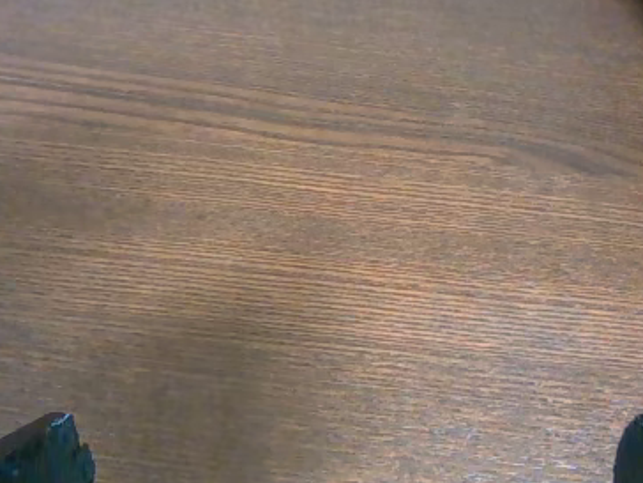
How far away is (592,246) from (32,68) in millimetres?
283

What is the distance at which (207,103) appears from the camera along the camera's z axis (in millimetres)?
285

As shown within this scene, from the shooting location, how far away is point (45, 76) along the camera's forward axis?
0.288 m

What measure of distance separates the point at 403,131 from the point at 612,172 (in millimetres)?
105

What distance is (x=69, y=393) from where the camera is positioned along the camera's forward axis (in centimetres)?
21.0

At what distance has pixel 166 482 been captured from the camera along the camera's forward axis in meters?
0.197

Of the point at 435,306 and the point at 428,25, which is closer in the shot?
the point at 435,306

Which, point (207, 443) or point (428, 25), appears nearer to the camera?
point (207, 443)

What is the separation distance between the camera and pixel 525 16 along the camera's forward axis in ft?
1.092

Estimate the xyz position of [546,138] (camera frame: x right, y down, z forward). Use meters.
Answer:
(0.115, -0.052, 0.285)

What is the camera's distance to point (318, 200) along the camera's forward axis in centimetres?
25.8

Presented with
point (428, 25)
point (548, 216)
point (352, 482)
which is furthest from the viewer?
point (428, 25)

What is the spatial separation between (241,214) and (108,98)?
0.312 feet

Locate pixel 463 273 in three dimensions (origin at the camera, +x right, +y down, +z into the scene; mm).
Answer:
(61, 14, 243)

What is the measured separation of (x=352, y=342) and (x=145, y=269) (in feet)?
0.291

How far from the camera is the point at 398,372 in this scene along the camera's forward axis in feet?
0.720

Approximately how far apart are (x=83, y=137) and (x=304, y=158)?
103 mm

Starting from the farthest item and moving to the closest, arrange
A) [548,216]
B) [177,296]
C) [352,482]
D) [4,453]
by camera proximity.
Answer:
1. [548,216]
2. [177,296]
3. [352,482]
4. [4,453]

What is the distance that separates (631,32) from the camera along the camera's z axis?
33.2cm

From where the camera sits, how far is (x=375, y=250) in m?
0.246

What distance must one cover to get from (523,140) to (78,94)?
0.221 meters

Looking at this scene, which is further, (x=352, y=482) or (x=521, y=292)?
(x=521, y=292)

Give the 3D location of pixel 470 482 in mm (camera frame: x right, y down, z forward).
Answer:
(53, 85, 200)
